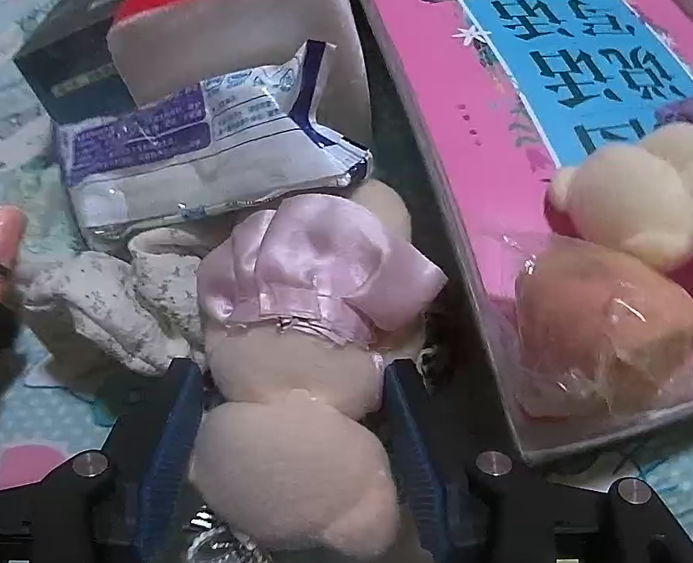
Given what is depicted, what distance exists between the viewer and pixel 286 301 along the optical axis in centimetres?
11.3

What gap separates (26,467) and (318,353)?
0.121 metres

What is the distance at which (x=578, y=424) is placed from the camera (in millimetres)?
102

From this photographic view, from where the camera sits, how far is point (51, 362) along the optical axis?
0.158 metres

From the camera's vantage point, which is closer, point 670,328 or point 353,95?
point 670,328

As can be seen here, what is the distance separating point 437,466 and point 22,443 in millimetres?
148

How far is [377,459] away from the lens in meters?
0.102

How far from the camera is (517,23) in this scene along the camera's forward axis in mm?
213

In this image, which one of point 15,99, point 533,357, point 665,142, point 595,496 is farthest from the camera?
point 15,99

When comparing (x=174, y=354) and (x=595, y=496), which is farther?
(x=174, y=354)

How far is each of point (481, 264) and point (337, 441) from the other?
8.2 centimetres

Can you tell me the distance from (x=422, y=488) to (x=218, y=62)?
4.96 inches

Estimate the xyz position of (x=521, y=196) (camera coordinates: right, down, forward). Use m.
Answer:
(0.064, -0.030, 0.166)

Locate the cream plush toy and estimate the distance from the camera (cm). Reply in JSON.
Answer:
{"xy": [297, 438], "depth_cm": 9.9}

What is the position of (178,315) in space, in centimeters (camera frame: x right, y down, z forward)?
(-4.5, 1.0, 12.5)

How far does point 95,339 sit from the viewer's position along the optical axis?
121 mm

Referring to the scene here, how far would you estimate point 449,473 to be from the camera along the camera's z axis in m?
0.080

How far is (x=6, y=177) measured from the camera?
8.39 inches

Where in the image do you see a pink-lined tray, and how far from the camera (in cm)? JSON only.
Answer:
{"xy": [469, 149], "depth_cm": 17.8}
